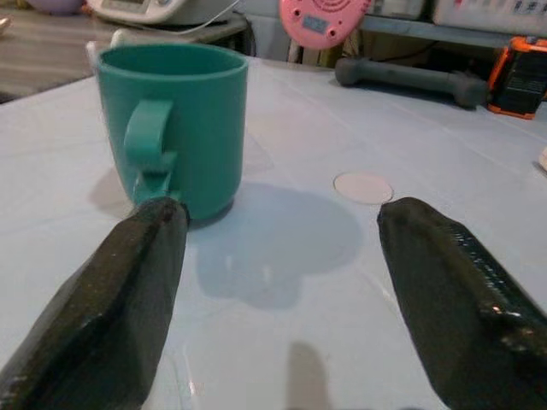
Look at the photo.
Operator: How far away does the small round white disc located at (362, 185) sit from the point where this was shot, in cm? Return JSON.
Robot: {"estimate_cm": 28.1}
Operator: How far away does the spot at pixel (431, 129) sit from the point where this was shot, in cm? Return JSON.
Robot: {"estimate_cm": 39.5}
Operator: How far away does the spot at pixel (58, 81) sit from the point where this was shot, in cm? Return JSON.
Robot: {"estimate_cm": 43.2}
Operator: How far away does the spot at pixel (19, 313) sit from the point where this was shot, in cm? Return JSON.
Robot: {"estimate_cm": 16.3}
